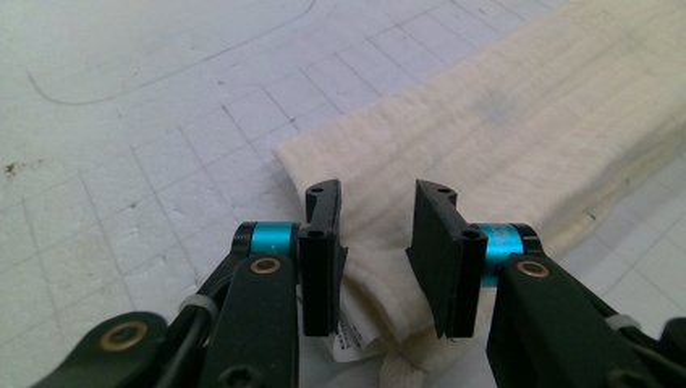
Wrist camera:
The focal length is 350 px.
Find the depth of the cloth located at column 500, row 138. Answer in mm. Its depth is about 141 mm.
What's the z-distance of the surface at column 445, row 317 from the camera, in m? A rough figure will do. Maybe 0.07 m.
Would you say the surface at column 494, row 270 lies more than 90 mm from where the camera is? Nope
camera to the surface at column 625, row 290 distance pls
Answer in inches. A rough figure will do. Its depth is about 4 in.
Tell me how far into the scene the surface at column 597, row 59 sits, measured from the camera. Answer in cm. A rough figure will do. Close to 17 cm.
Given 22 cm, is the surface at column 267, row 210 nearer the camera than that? Yep
